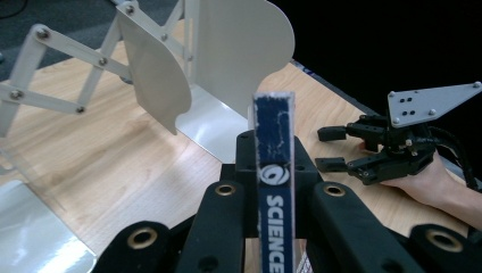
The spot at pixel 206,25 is 11.0 cm above the table.
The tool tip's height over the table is 19.2 cm.
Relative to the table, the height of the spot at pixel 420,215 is 0.0 cm.
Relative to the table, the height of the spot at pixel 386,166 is 6.7 cm.
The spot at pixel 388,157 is 6.6 cm above the table.
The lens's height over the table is 28.4 cm.
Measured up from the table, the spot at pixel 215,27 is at 11.5 cm.
